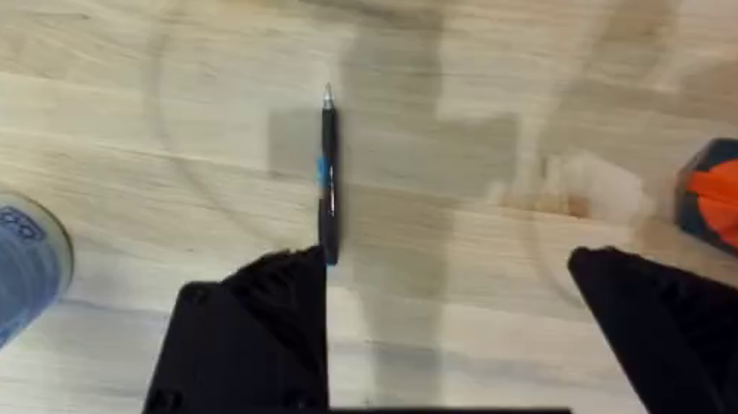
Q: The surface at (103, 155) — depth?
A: It's 0.413 m away.
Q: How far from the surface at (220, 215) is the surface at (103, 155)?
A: My estimate is 0.104 m.
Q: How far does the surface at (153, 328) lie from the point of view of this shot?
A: 0.453 m from the camera.
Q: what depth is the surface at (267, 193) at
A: Close to 0.429 m.
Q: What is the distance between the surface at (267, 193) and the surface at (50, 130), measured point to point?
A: They're about 0.178 m apart.
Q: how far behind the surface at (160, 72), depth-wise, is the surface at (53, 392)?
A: Close to 0.062 m.
